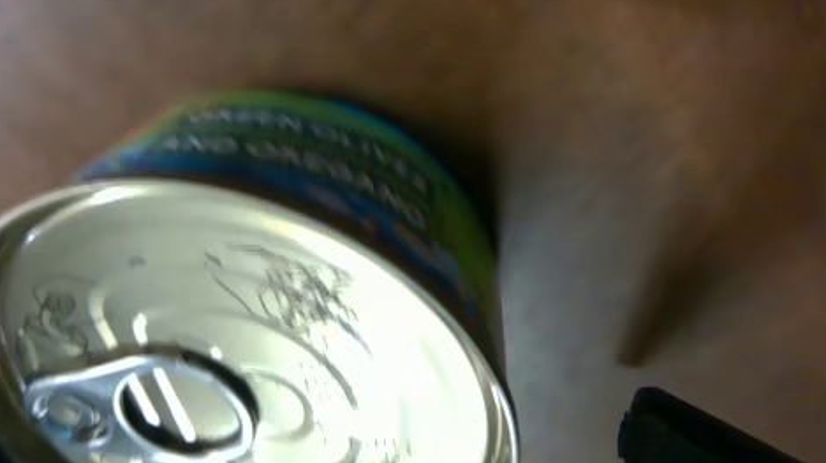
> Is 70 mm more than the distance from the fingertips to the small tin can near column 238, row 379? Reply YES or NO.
YES
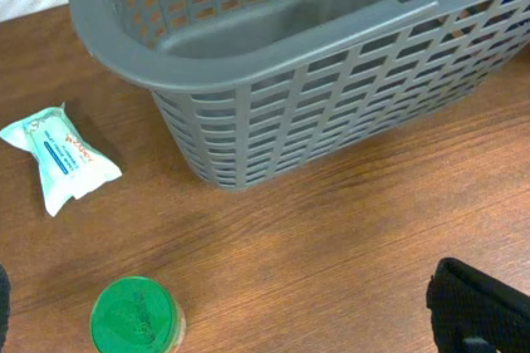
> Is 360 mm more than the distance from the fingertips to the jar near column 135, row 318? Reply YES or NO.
YES
